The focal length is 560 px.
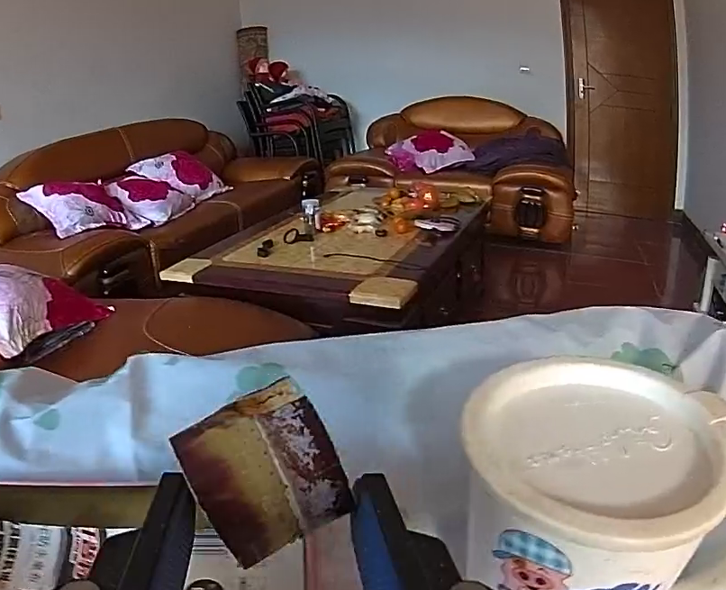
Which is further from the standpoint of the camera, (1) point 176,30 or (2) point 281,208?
(1) point 176,30

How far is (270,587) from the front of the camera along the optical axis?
213mm

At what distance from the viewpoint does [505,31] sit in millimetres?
3790

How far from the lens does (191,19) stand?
3.710 metres

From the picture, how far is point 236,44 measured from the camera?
4.246 meters

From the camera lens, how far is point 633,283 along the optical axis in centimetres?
283.3

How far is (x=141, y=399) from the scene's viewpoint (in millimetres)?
261

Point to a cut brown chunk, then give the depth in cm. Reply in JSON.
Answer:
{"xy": [263, 484], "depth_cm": 11.0}

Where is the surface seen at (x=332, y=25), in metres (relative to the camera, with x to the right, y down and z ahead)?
(-0.169, -2.190, 4.121)

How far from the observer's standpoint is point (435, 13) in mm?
3881

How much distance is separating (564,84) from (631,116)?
57.9 cm

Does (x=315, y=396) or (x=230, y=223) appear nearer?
(x=315, y=396)

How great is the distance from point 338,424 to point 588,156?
4.262m

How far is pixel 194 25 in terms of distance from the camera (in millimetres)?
3734

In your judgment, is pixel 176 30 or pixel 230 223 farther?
pixel 176 30

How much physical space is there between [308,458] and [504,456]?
7.3cm

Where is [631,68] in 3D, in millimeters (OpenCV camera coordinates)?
(2108, -1743, 3630)

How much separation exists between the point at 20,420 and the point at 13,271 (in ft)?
4.104
